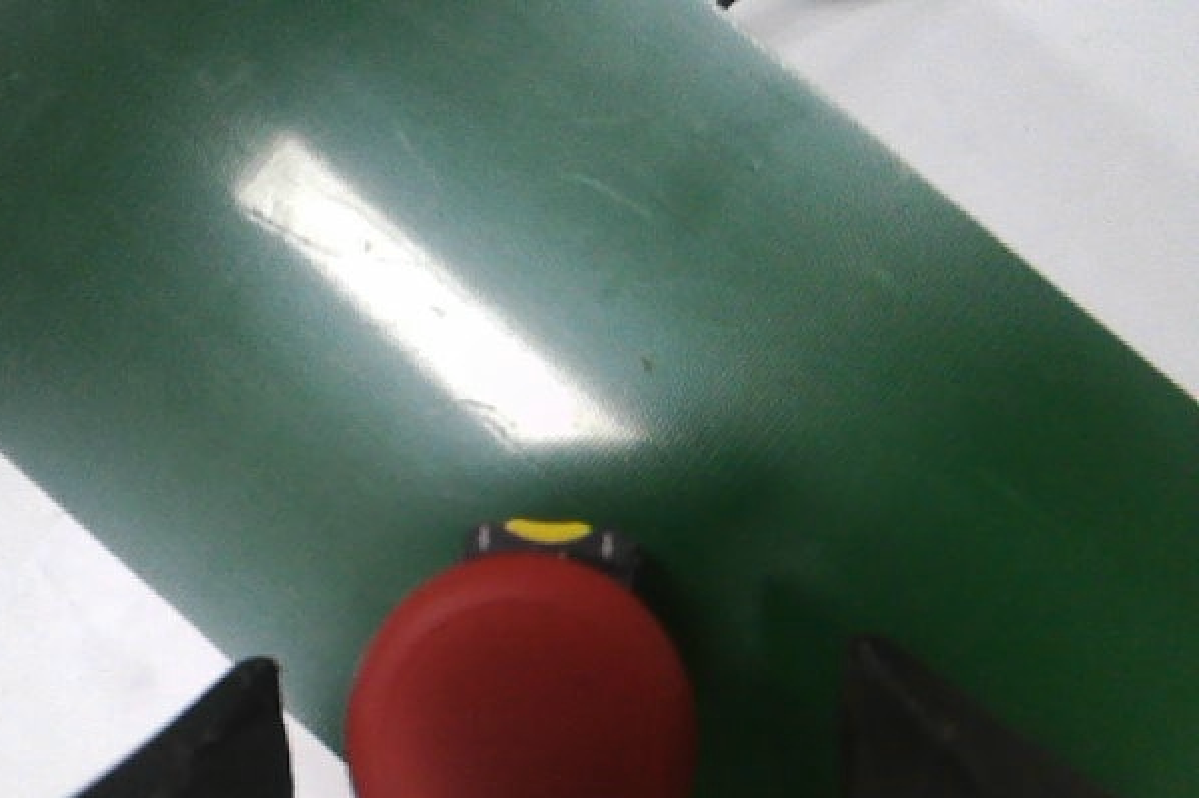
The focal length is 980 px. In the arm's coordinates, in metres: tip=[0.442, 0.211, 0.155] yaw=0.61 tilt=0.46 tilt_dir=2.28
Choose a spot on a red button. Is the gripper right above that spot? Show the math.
Red button: at (523, 737)
Where the gripper would land: (580, 721)
Error right in the picture ≈ -0.006 m
Error up in the picture ≈ -0.002 m
Picture right, in the arm's axes = (cos(yaw), sin(yaw)) = (cos(0.61), sin(0.61)) = (0.820, 0.573)
Picture up, in the arm's axes = (-sin(yaw), cos(yaw)) = (-0.573, 0.820)
Move = error right × picture right + error up × picture up = -0.006 × (0.820, 0.573) + (-0.002) × (-0.573, 0.820) = (-0.004, -0.005) m
Target = tip + move = (0.442, 0.211) + (-0.004, -0.005) = (0.438, 0.206) m
Distance to move = √((-0.004)² + (-0.005)²) = 0.006 m
Lined up (within 0.02 m)? 0.006 < 0.02, so yes
